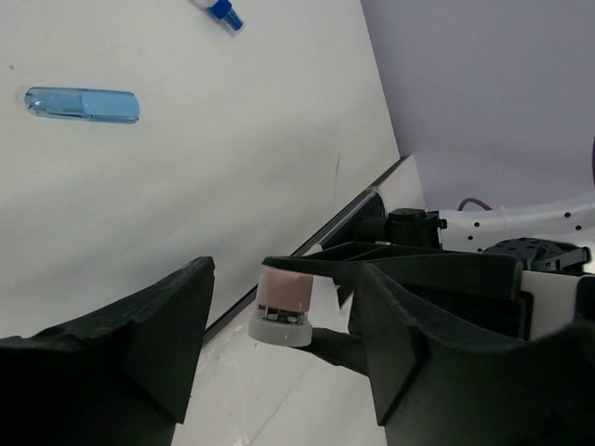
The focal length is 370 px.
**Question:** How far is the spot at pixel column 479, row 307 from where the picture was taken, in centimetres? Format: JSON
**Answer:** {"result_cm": 18.0}

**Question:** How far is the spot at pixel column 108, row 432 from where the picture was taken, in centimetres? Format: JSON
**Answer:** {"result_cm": 7.5}

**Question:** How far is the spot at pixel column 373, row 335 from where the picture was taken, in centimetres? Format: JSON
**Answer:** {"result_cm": 11.6}

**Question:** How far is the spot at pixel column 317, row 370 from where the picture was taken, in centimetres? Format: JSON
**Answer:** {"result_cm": 53.4}

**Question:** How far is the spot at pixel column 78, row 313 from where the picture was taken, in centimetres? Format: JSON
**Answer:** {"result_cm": 29.5}

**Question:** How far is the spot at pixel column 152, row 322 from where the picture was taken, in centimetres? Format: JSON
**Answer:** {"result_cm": 9.1}

